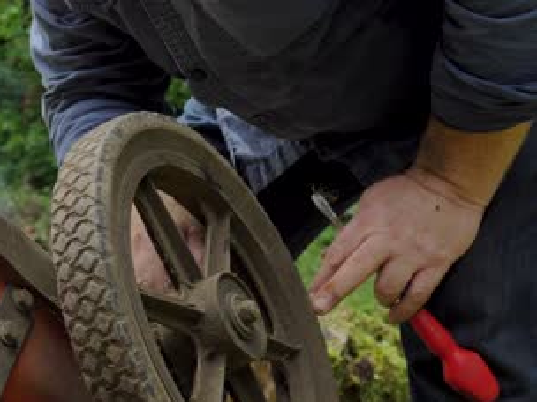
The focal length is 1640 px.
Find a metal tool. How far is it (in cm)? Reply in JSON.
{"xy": [442, 344], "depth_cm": 129.9}
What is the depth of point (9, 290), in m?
1.137
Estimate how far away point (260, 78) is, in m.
1.265
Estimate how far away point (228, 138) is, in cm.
148.5
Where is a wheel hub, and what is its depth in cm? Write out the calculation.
Location: (232, 318)
Opposite edges: (209, 277), (253, 358)
Apparent size = sqrt((253 - 209)^2 + (358 - 277)^2) = 92 px
Physical size ≈ 6.7 cm
Depth = focal length * physical size / apparent size = 1640 * 6.7 / 92 = 119.4 cm
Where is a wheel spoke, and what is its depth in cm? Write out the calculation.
Location: (166, 235)
Opposite edges: (140, 184), (189, 282)
Apparent size = sqrt((189 - 140)^2 + (282 - 184)^2) = 110 px
Physical size ≈ 8.2 cm
Depth = focal length * physical size / apparent size = 1640 * 8.2 / 110 = 122.3 cm
